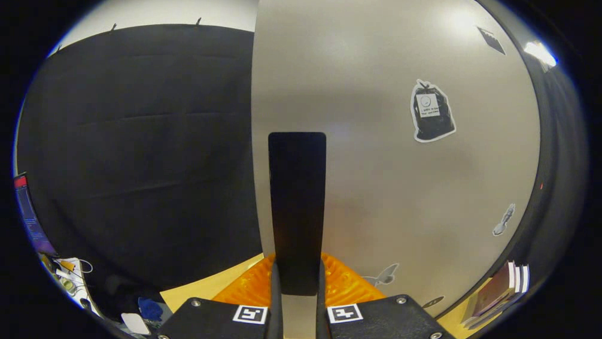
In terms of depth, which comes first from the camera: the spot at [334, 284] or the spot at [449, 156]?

the spot at [334, 284]

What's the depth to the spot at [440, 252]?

5.7in

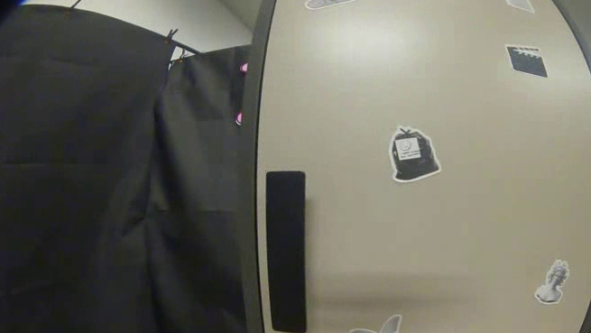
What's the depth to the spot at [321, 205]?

9.6in

